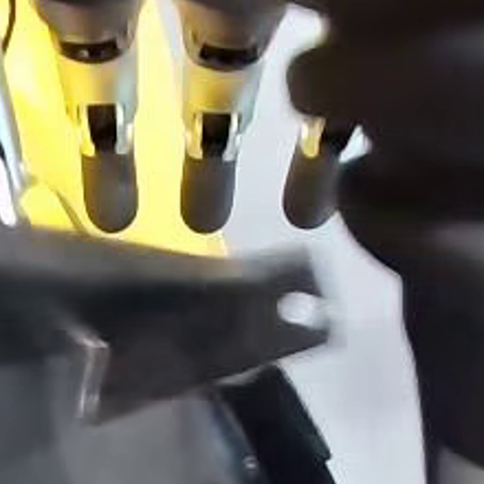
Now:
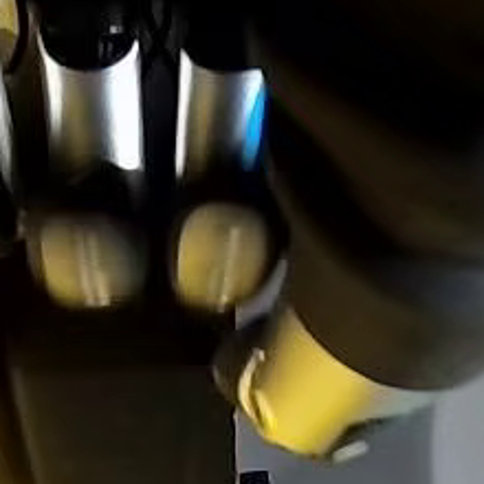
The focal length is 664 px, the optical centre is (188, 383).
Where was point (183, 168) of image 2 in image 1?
moved
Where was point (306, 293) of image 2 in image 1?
on the gripper
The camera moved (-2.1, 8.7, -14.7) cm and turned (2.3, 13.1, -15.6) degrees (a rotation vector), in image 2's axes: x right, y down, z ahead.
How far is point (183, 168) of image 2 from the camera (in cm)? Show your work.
In image 1: it moved, so can't triangulate
Depth ≈ 10.3 cm
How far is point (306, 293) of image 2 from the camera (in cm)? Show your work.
In image 1: it moves with the camera, so can't triangulate
Depth ≈ 8.3 cm
